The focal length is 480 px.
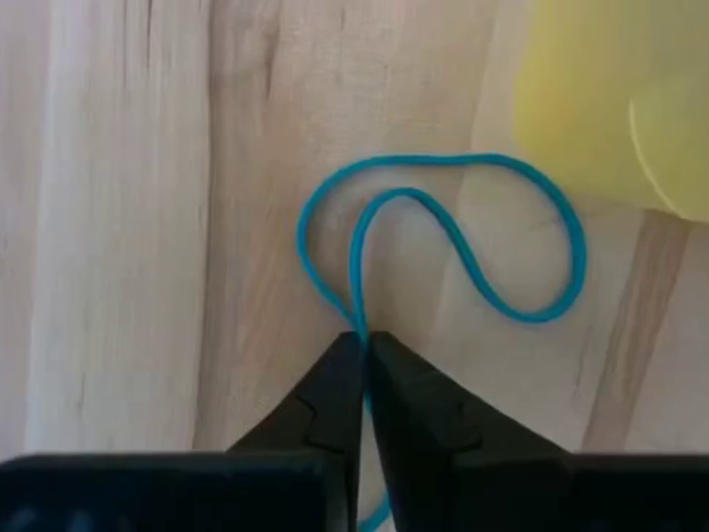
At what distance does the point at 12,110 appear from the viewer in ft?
0.251

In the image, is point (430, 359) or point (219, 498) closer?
point (219, 498)

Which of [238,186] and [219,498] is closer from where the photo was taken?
[219,498]

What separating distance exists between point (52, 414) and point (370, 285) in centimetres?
6.7

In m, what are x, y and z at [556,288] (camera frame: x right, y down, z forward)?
(0.039, 0.005, 0.096)

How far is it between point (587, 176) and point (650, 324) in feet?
0.112

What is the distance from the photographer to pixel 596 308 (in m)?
0.098

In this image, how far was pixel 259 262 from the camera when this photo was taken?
88 mm

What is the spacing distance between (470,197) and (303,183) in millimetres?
31

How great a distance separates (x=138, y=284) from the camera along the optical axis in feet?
0.280

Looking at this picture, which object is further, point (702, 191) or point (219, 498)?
point (702, 191)

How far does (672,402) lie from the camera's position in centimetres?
10.5

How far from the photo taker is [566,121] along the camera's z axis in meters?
0.089

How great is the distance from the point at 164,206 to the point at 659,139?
0.092 metres

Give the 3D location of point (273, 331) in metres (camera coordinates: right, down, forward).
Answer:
(-0.016, 0.013, 0.091)

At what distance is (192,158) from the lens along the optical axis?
0.082 metres

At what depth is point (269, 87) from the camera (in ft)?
0.266

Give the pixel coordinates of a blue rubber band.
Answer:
[466,222]
